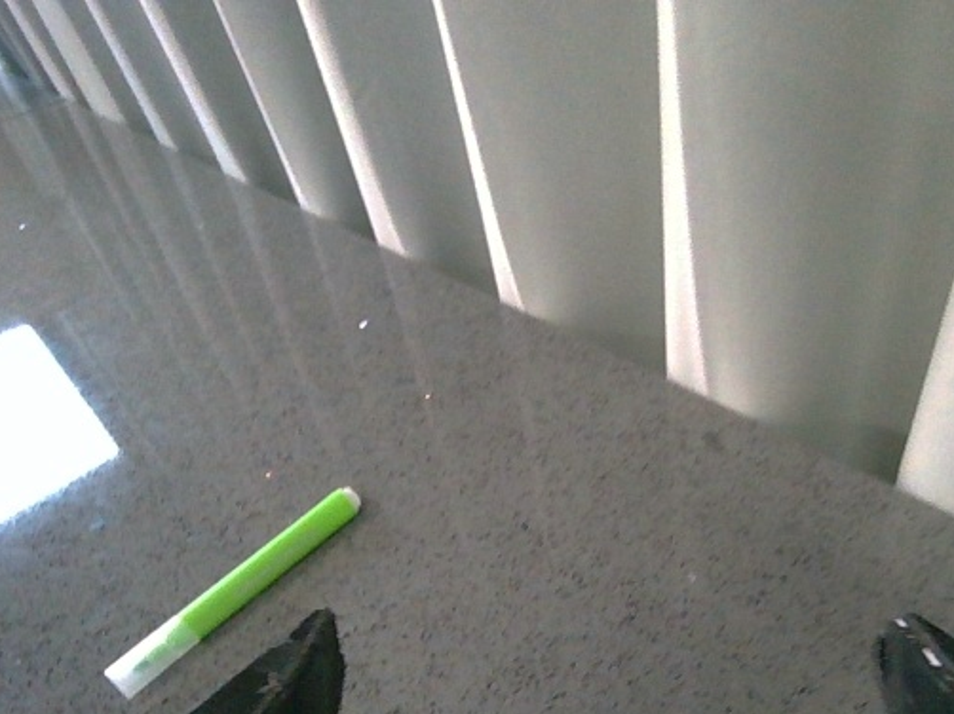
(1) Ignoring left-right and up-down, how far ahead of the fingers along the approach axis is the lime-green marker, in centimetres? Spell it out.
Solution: Eighteen centimetres
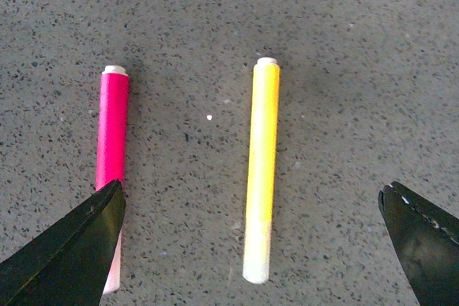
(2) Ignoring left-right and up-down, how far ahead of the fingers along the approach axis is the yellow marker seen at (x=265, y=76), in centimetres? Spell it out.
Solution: Ten centimetres
